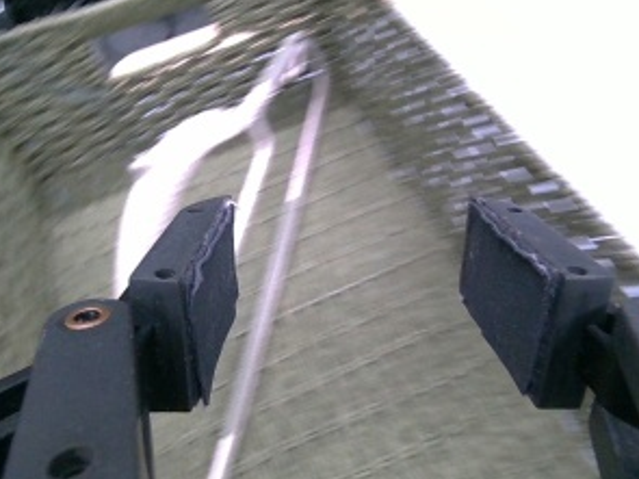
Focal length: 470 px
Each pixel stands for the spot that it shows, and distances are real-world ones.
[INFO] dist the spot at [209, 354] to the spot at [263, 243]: 23.1 centimeters
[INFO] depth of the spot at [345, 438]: 24.6 centimeters
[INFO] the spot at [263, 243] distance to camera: 31.6 centimeters
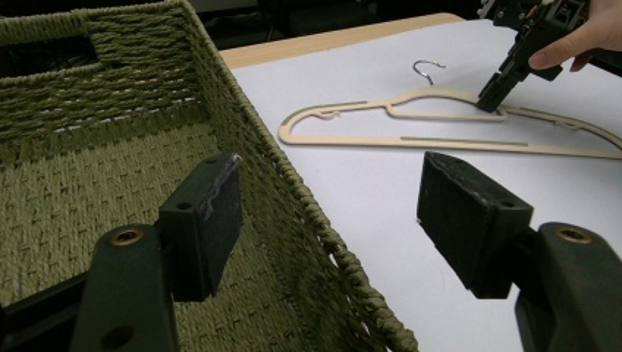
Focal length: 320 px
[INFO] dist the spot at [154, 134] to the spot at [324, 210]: 20.3 centimeters
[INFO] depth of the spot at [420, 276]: 25.3 centimeters
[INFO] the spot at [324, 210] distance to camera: 29.2 centimeters
